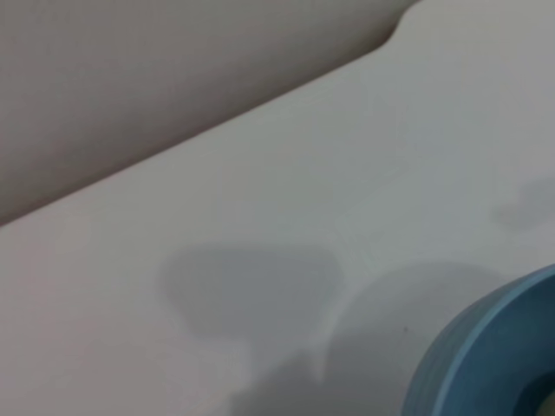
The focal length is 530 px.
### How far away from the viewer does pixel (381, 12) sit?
43.7 centimeters

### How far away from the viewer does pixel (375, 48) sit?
46.8 centimeters

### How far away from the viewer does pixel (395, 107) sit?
38.3 centimeters

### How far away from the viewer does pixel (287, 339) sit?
29.6 centimeters

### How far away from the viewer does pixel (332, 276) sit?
31.6 centimeters

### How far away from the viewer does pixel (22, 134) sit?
33.6 centimeters

